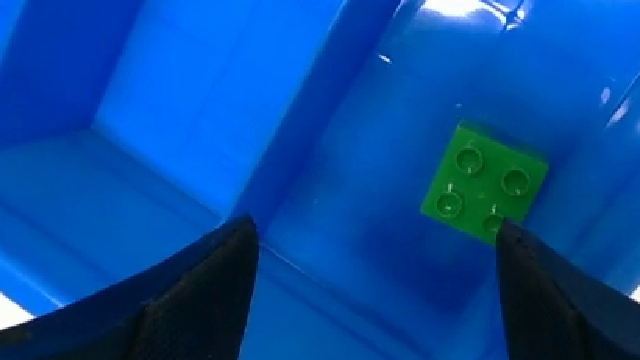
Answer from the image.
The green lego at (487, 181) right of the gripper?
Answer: yes
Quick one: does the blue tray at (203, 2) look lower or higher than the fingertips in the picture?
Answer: higher
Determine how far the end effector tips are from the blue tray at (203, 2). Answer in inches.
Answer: 4.8 inches
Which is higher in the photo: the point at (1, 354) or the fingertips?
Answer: the fingertips
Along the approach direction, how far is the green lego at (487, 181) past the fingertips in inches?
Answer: 1.4 inches
